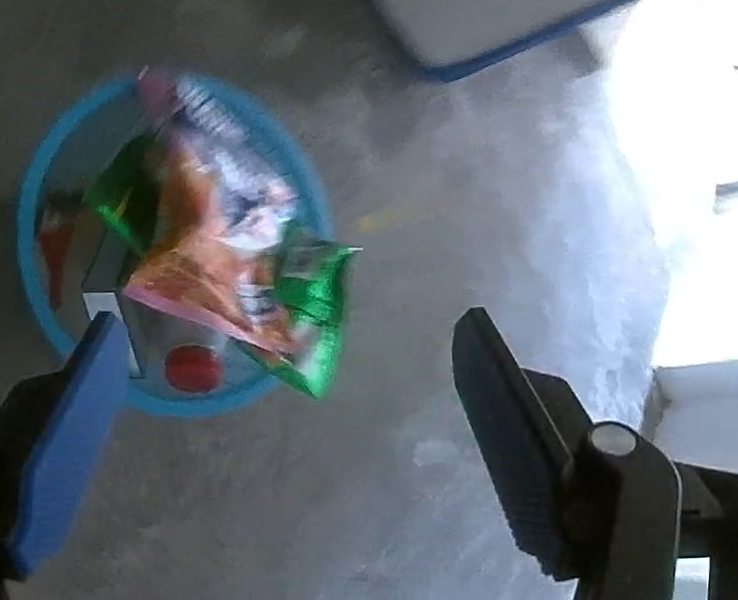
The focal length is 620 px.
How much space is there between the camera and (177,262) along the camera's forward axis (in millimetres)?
329

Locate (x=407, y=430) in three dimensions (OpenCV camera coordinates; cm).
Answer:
(5.5, 18.1, 83.6)

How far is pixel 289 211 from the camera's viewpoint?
46.2 cm

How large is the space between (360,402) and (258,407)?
0.152 meters

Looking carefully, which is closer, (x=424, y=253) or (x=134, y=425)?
(x=134, y=425)

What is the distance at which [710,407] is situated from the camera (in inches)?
56.33

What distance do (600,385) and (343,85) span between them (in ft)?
2.696

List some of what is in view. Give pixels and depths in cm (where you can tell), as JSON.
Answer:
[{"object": "orange snack bag", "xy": [207, 248], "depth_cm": 34.7}, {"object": "blue bin", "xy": [36, 233], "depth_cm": 34.5}, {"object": "green wrapper", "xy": [315, 325]}]

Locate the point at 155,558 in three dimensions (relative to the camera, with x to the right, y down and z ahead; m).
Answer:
(-0.210, 0.282, 0.583)

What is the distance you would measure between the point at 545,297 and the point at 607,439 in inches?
41.25

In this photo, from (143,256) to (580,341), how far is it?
101.3 centimetres

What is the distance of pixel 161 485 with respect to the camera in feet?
1.952

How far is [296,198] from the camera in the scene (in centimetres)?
48.9

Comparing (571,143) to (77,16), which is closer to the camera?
(77,16)

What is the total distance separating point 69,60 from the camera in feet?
1.808

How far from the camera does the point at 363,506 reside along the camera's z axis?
0.775 m

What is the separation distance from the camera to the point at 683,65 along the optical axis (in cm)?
202.2

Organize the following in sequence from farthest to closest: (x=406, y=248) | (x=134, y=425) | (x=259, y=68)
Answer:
(x=406, y=248), (x=259, y=68), (x=134, y=425)
